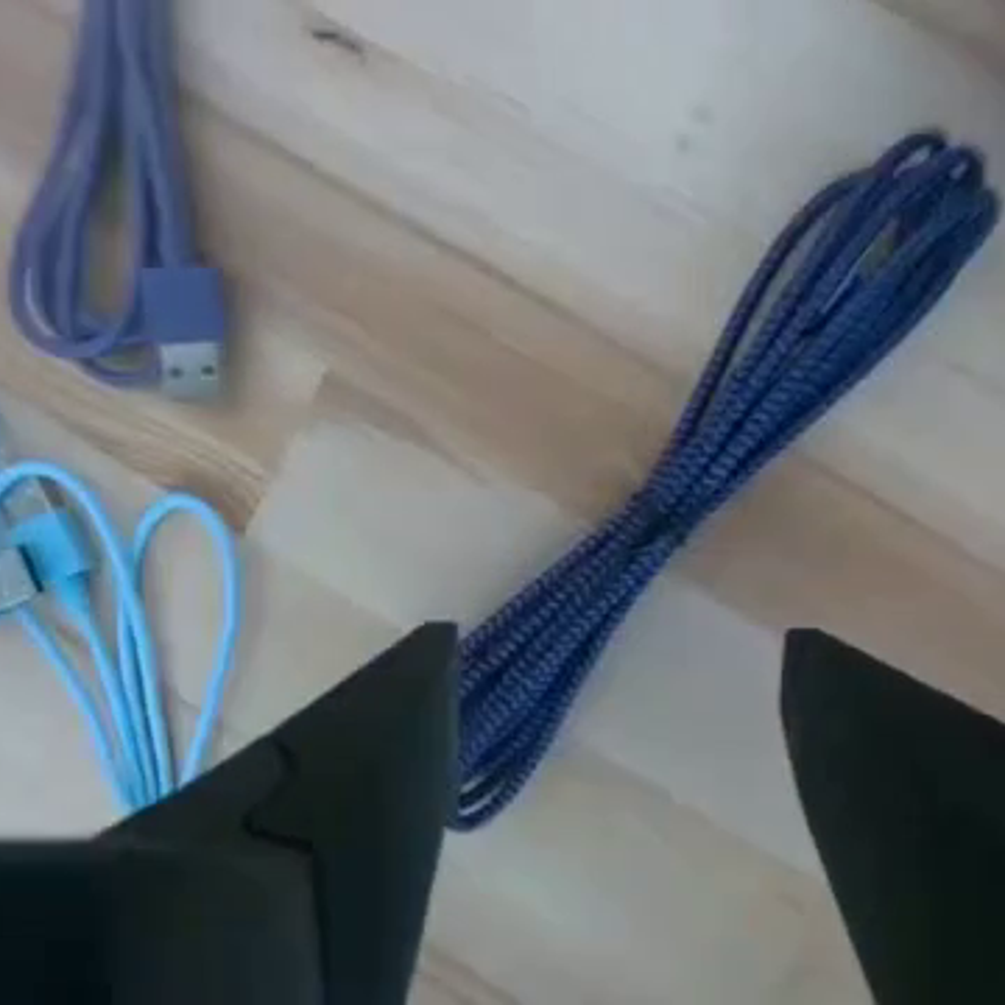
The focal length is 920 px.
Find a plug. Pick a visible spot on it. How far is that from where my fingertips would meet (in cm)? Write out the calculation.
Where the fingertips would meet: pixel (623, 664), depth ≈ 10.9 cm
Plug: pixel (180, 291), depth ≈ 18.2 cm
Ahead = object depth - fingertip depth = 18.2 - 10.9 = 7.3 cm
Right of the fingertips ≈ -8.1 cm
Down from the fingertips ≈ -6.2 cm
Distance = √(ahead² + right² + down²) = √(7.3² + (-8.1)² + (-6.2)²) = 12.5 cm
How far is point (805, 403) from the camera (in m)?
0.15
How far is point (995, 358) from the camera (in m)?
0.16
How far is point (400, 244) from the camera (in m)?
0.18
